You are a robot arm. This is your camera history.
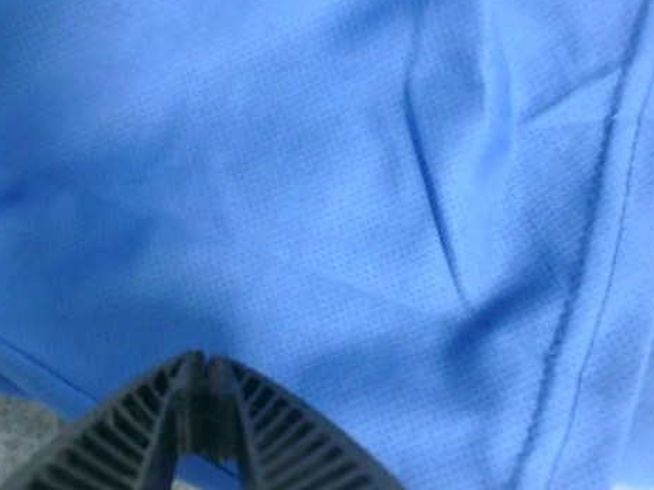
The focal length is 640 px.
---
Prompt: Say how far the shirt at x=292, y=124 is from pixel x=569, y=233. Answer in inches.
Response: approx. 2.7 in

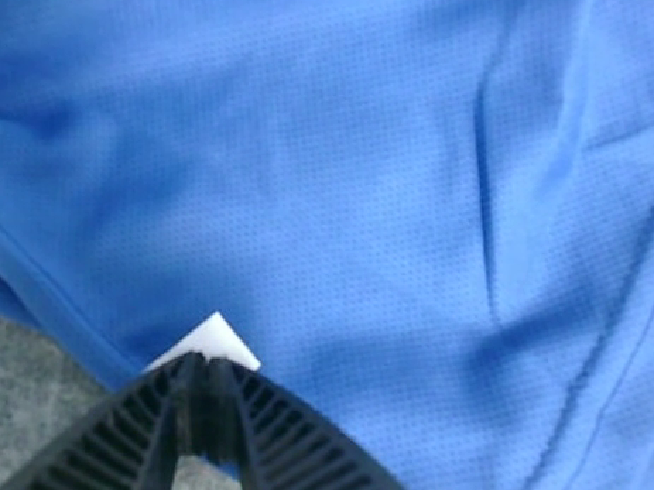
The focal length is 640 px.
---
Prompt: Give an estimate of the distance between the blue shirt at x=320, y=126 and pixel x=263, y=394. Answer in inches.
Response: approx. 2.5 in

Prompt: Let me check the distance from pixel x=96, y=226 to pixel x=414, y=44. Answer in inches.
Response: approx. 3.3 in

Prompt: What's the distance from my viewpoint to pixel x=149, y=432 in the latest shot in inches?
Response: approx. 4.0 in

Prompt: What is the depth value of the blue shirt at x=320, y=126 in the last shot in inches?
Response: approx. 5.7 in

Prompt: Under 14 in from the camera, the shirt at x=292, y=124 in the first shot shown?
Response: yep

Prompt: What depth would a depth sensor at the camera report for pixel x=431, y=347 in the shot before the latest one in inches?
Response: approx. 5.9 in

